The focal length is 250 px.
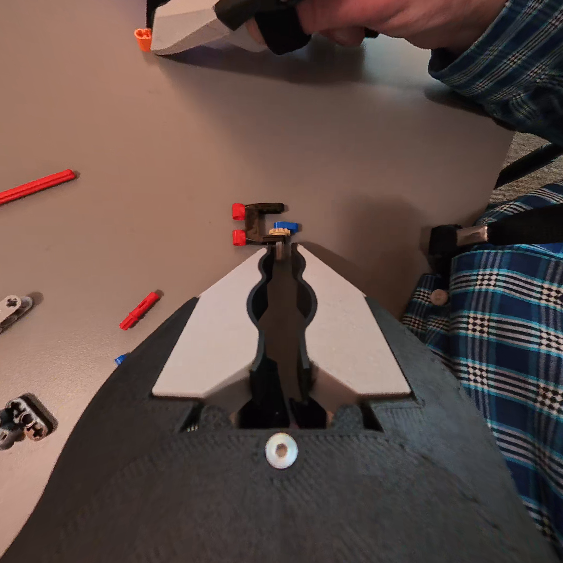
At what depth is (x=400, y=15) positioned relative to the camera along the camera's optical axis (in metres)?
0.129

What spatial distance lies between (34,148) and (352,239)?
7.64 inches

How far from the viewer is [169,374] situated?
6.9cm

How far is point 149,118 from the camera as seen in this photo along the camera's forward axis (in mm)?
156

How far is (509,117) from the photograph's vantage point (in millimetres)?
190

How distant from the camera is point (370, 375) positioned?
0.068 m

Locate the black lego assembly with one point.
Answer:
(259, 222)

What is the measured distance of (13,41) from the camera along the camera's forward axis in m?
0.148

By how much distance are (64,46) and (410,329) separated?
0.273 meters

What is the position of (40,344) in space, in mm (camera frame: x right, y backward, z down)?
(-121, -130, 31)

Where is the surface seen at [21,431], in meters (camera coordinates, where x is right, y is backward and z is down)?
(-0.120, -0.121, 0.069)

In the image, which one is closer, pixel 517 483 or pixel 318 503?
pixel 318 503

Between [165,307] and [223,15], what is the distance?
0.152 metres

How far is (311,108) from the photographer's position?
177 millimetres

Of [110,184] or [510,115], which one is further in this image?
[510,115]

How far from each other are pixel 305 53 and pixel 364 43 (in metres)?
0.052

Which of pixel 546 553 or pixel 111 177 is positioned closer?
pixel 546 553

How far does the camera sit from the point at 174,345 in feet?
0.251
